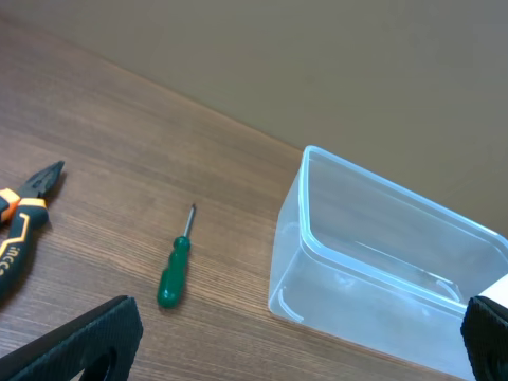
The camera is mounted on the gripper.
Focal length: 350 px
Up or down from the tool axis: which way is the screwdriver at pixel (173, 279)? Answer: Go down.
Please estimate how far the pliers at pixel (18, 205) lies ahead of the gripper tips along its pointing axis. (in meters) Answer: 0.155 meters ahead.
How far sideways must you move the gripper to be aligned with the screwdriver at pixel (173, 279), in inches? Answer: About 4.1 inches left.
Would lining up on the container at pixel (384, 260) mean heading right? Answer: yes
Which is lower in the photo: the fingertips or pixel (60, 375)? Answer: Pixel (60, 375) is lower in the photo.
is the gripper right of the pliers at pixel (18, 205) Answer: yes
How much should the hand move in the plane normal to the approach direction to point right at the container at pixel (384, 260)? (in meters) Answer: Shift 0.102 meters right and 0.204 meters down.
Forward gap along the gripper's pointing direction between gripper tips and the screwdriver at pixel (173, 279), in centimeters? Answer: 14.2 centimeters or so.
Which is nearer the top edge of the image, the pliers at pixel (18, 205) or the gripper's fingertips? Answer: The pliers at pixel (18, 205) is nearer the top of the image than the gripper's fingertips.
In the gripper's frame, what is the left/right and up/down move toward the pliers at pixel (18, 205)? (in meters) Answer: Shift 0.216 meters left and 0.050 meters down.
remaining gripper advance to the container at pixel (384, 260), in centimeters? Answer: 28.9 centimeters or so.
